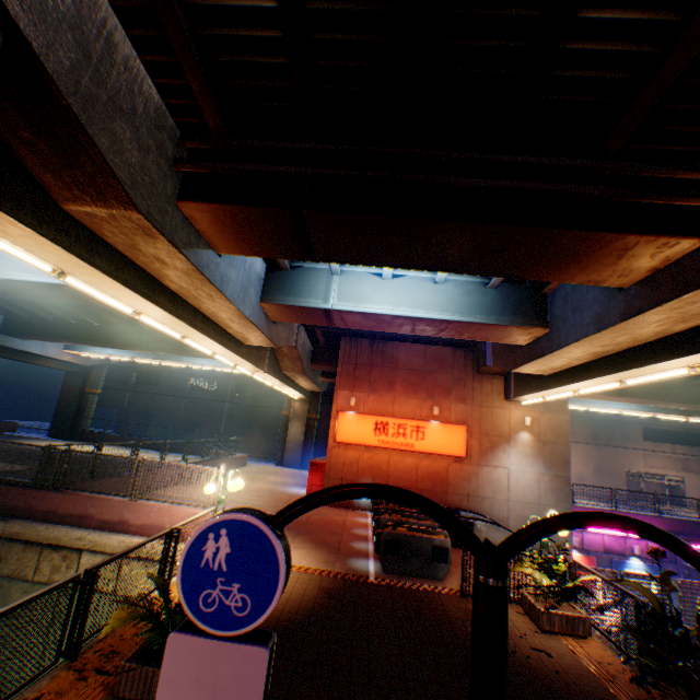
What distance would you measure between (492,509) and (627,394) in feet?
39.8

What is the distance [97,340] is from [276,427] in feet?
75.4

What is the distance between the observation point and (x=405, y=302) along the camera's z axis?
11844 mm

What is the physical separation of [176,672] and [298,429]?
30735 mm

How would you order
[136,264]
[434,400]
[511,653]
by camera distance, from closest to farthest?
[511,653], [136,264], [434,400]

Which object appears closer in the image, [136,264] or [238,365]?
[136,264]

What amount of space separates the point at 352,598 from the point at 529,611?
402 centimetres

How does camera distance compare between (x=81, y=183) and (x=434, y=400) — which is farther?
(x=434, y=400)

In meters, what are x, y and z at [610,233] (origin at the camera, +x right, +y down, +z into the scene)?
(4.68, -2.09, 6.28)

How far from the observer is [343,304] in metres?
11.9

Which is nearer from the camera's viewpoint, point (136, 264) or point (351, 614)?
point (351, 614)

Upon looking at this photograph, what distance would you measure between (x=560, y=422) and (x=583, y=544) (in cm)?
844

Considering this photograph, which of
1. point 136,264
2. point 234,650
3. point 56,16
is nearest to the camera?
point 234,650

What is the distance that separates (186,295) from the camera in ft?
31.8

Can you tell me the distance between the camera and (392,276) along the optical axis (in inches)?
476

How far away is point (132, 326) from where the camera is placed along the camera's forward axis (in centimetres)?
2412

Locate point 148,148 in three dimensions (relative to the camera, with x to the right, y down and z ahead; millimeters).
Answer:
(-3376, -3376, 5855)

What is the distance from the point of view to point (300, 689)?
5.06m

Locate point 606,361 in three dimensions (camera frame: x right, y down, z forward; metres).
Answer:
(7.74, 0.35, 10.56)

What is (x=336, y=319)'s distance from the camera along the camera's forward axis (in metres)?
13.0

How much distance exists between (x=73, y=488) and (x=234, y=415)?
3483 cm

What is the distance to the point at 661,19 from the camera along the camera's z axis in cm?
456

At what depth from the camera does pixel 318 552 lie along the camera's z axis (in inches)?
420
